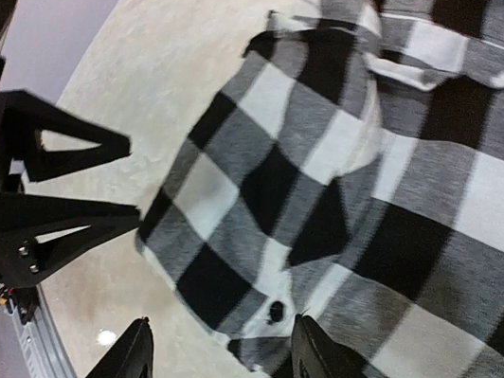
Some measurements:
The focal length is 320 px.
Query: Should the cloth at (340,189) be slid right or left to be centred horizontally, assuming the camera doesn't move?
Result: Left.
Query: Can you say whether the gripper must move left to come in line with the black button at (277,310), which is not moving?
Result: No.
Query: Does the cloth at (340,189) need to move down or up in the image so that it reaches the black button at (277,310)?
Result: Down.
